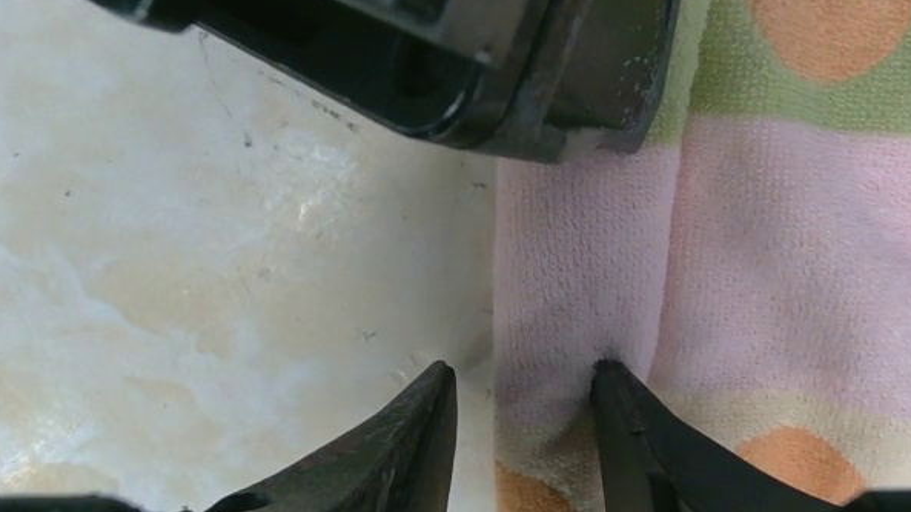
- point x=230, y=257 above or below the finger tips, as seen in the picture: above
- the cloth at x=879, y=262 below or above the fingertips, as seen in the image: above
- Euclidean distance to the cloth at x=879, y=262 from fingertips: 8.1 cm
